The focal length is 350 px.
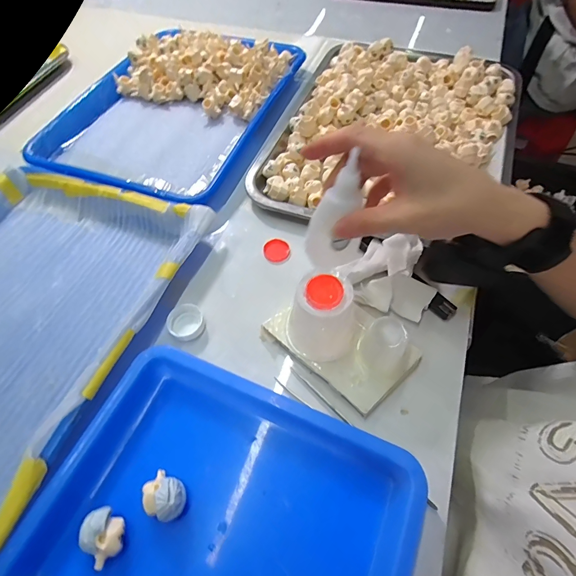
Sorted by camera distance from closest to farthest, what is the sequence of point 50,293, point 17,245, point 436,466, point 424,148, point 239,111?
point 424,148, point 436,466, point 50,293, point 17,245, point 239,111

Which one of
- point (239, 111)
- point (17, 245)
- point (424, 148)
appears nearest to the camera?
point (424, 148)

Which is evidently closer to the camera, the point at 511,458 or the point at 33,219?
the point at 511,458

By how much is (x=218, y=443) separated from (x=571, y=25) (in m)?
1.018

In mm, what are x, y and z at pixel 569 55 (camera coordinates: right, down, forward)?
(609, -504, 755)

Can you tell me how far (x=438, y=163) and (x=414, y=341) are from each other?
14.4 cm

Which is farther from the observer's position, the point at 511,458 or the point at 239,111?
the point at 239,111

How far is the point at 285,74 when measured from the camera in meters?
0.479

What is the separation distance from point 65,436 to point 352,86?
457mm

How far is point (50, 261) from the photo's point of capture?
347 mm

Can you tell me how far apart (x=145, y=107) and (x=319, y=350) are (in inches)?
16.29

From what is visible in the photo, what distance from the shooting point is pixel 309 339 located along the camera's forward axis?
0.286m

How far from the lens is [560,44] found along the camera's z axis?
751 millimetres

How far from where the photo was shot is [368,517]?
0.732 feet

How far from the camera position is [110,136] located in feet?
1.451

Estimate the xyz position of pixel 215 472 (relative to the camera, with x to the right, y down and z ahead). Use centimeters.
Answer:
(-5.1, 12.9, 24.4)

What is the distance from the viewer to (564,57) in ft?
2.490

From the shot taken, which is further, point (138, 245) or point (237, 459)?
point (138, 245)

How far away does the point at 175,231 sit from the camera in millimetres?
348

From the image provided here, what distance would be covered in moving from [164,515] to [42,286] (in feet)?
0.787

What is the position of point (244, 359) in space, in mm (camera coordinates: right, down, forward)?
(-36, 60, 290)

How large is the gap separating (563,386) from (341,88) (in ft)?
1.256

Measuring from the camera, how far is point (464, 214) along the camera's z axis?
0.215m
